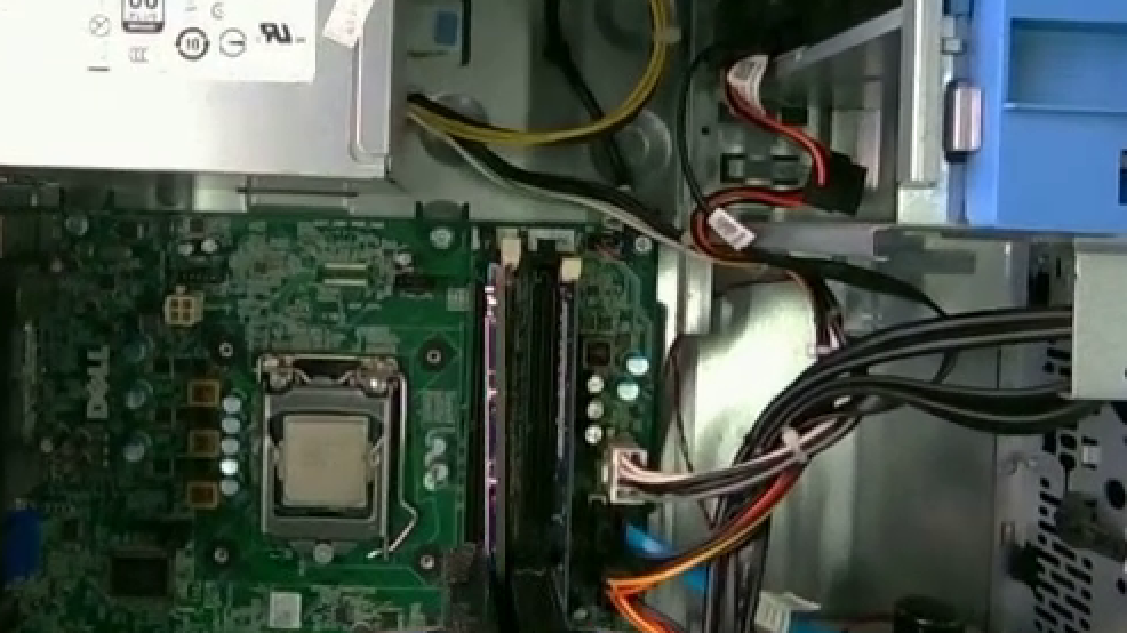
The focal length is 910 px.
I need the width of the CPU socket located at column 325, row 403.
Approx. 45 mm
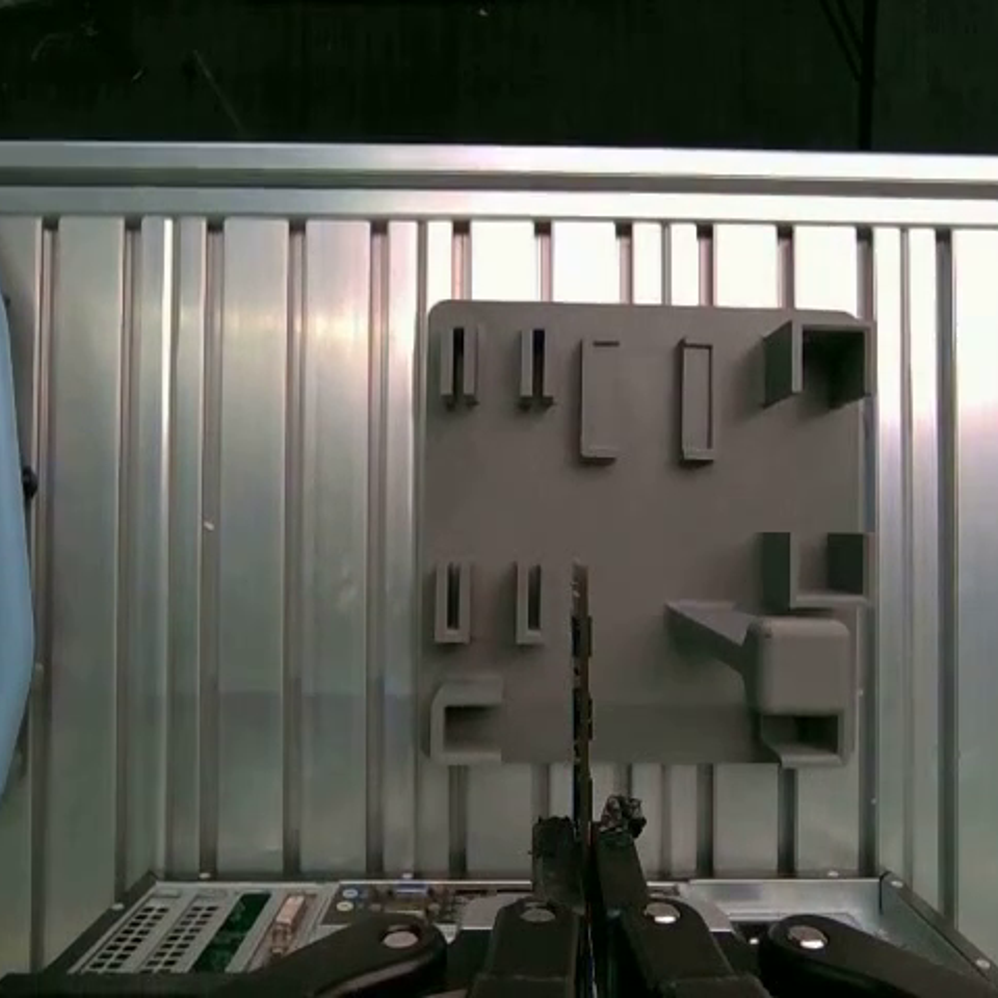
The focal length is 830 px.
I need the width of the grey fixture tray located at column 676, row 452.
Approx. 202 mm
